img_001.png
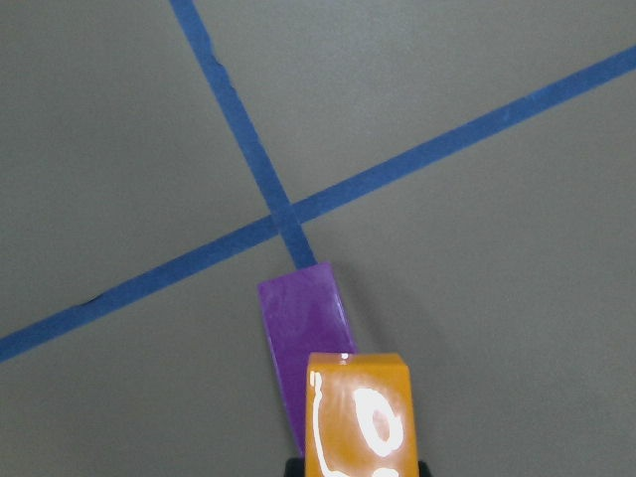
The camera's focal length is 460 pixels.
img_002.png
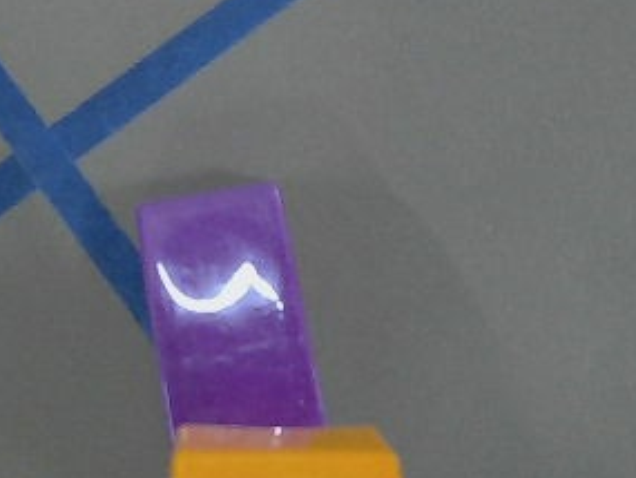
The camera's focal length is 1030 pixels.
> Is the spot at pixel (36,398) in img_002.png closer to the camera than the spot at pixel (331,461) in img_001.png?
No
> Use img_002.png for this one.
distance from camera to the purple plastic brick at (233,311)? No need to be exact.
8 in
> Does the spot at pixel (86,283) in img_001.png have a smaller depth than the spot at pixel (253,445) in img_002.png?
No
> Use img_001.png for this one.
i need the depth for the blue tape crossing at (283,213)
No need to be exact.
8 in
